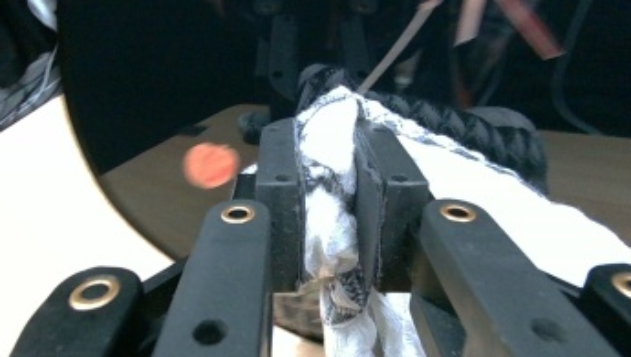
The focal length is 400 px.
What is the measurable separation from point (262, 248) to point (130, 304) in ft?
0.068

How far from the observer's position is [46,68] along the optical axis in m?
1.720

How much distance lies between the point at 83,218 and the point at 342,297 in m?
0.244

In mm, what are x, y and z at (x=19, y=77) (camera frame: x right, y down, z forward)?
(-1352, -458, 1717)

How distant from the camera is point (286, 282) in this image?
8.2 centimetres

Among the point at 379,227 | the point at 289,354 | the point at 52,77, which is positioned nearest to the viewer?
the point at 379,227

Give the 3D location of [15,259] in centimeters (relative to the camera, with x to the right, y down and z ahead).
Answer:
(-20.2, 5.4, 25.8)

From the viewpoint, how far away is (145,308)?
2.42 inches

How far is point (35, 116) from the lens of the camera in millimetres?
359

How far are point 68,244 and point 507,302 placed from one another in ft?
0.914

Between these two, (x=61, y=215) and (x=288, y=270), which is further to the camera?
(x=61, y=215)

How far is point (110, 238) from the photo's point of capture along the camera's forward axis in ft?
0.826

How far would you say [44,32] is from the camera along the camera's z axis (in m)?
1.679

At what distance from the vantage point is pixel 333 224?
0.307 feet

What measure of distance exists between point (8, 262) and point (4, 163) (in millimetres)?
114

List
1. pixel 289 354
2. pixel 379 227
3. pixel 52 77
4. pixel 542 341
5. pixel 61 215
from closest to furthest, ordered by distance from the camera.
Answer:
pixel 542 341
pixel 379 227
pixel 289 354
pixel 61 215
pixel 52 77

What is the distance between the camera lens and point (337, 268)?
0.300 ft

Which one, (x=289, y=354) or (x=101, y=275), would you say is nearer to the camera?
(x=101, y=275)

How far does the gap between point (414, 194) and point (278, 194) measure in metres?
0.026

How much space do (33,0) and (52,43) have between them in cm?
30.4

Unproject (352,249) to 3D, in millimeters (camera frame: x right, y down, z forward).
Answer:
(8, 16, 93)

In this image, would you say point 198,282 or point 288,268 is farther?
point 288,268

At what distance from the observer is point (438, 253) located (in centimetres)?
6.7
